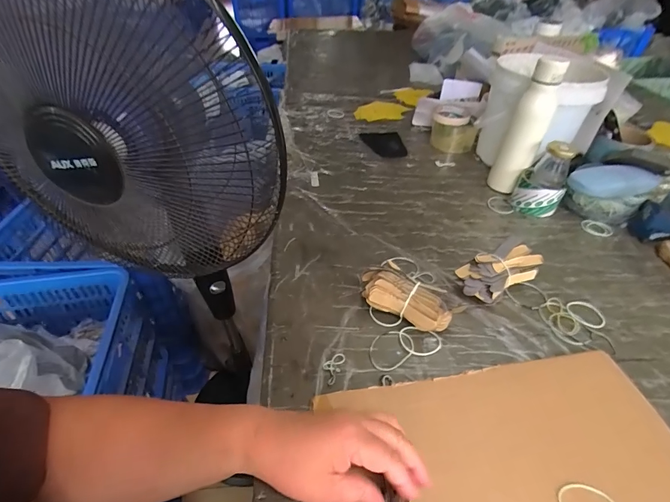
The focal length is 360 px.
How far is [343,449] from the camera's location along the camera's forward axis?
27.8cm

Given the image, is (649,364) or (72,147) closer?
(72,147)

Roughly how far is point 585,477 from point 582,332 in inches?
7.76

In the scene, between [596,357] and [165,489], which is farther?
[596,357]

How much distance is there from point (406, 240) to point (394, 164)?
264 mm

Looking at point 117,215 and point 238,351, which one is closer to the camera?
point 117,215

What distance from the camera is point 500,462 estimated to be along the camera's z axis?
348 mm

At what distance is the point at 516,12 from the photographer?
167.7cm

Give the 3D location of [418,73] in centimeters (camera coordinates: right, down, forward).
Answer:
(29.1, -61.6, 126.0)

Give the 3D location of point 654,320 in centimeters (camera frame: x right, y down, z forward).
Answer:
(44.1, 9.6, 49.9)

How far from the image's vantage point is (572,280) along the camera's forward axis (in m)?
0.56

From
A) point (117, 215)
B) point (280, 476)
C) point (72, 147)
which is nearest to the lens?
point (280, 476)

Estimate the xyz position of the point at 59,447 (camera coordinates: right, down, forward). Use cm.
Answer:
(-21.6, 15.4, 28.3)

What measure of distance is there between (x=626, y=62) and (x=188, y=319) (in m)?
2.26

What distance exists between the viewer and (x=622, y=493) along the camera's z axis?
33.2 cm

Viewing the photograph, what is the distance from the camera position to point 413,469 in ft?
0.99

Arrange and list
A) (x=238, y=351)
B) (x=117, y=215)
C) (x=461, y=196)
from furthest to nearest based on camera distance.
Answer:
(x=238, y=351), (x=461, y=196), (x=117, y=215)

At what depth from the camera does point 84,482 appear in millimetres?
285

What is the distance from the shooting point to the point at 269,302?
497mm

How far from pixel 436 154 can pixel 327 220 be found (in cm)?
36.6

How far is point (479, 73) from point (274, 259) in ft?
2.74

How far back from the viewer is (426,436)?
0.36 meters

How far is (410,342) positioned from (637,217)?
49.5 cm
